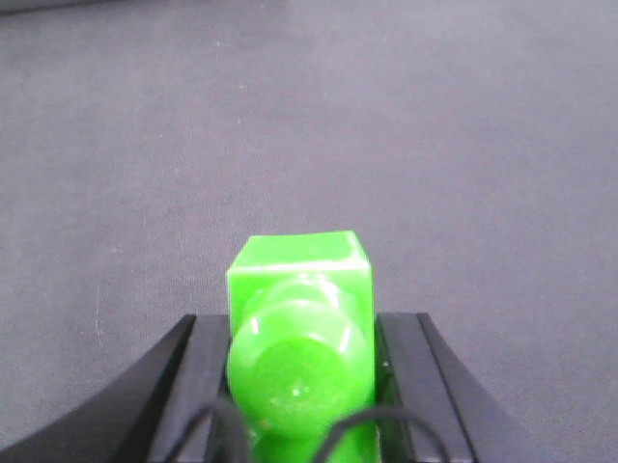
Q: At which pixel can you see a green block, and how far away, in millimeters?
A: (x=300, y=280), 104 millimetres
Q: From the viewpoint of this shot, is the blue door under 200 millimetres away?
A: No blue door visible
